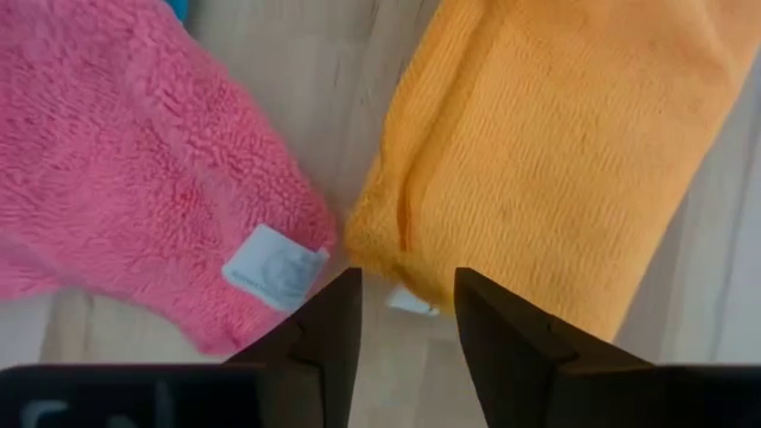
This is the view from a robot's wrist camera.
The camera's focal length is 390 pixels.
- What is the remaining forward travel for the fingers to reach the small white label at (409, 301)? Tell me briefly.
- Looks like 28 mm.
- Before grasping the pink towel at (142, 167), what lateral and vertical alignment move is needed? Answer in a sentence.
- 84 mm to the left and 29 mm up should do it.
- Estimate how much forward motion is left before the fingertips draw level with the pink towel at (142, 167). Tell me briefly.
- 20 mm.
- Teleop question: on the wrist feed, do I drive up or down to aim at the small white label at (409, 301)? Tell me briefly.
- In the picture, down.
